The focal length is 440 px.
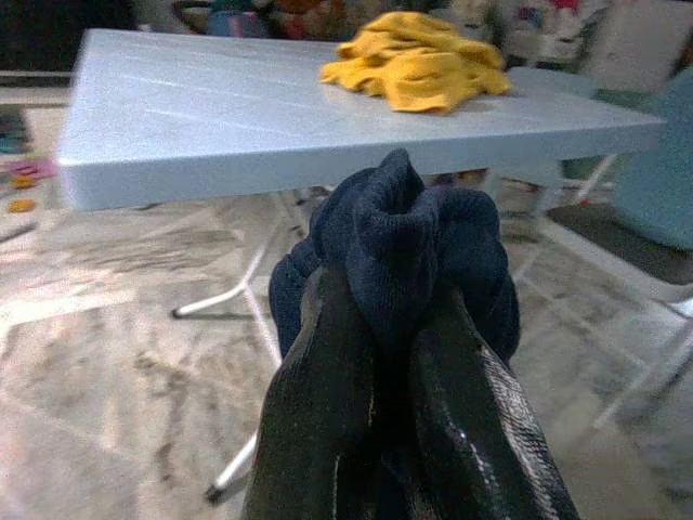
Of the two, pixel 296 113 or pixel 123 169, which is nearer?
pixel 123 169

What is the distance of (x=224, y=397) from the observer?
3.323 feet

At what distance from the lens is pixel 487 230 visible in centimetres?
9.3

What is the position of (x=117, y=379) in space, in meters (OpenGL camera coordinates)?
(-0.537, -0.280, -1.027)

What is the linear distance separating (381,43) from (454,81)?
0.105 m

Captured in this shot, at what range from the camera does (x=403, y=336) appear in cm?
6.9

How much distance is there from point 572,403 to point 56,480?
115.3 centimetres

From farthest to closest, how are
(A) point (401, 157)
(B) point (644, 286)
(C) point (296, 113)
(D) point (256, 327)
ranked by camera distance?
(D) point (256, 327)
(B) point (644, 286)
(C) point (296, 113)
(A) point (401, 157)

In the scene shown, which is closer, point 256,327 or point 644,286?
point 644,286

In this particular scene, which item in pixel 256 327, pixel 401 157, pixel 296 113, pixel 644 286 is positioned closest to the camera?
pixel 401 157

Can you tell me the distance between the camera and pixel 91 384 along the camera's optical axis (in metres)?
1.009

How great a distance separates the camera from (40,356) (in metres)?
1.059

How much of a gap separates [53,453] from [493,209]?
42.07 inches

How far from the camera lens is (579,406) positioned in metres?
1.109

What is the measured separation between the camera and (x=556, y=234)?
1.064 m

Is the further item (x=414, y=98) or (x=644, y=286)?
(x=644, y=286)

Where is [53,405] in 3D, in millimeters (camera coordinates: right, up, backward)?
(-638, -317, -956)

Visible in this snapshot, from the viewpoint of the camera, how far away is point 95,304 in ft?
4.009

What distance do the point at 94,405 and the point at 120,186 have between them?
2.640 feet

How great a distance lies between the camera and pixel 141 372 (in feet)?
3.446

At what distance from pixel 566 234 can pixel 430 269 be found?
1090mm

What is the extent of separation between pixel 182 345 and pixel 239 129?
827mm

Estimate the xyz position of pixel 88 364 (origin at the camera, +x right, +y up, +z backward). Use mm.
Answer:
(-621, -251, -1053)
